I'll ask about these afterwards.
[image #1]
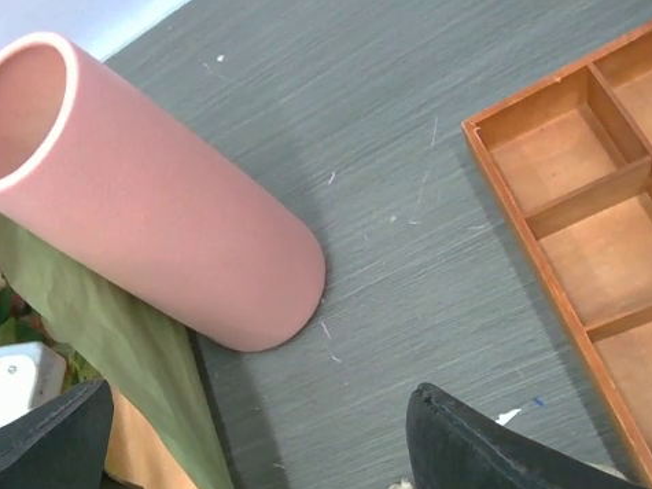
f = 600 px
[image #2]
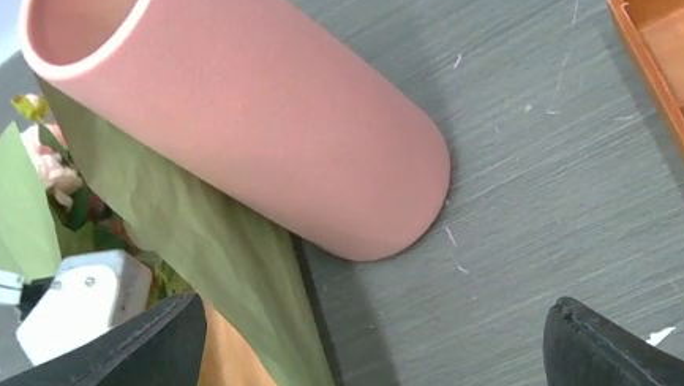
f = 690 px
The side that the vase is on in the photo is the left.
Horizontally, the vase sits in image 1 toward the left.
